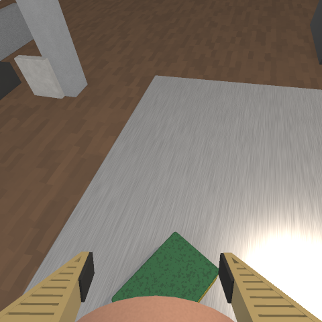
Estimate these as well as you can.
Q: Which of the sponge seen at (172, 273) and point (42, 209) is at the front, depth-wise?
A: the sponge seen at (172, 273)
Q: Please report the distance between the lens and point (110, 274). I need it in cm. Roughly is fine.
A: 27 cm
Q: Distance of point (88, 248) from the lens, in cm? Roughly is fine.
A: 29 cm
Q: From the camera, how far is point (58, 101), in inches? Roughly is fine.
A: 74 in
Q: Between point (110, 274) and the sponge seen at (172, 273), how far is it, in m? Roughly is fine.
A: 0.08 m
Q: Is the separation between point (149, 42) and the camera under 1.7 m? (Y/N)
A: N
